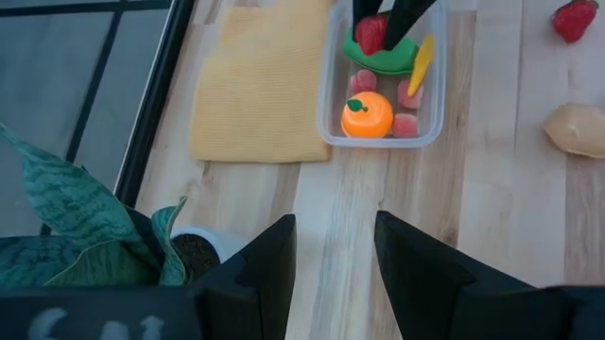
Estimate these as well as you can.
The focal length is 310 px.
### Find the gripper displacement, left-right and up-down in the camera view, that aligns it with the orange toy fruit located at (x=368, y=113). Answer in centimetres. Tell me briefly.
Shift 5 cm to the right and 1 cm up.

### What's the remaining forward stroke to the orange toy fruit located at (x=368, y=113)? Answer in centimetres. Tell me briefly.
Roughly 21 cm ahead of the tips.

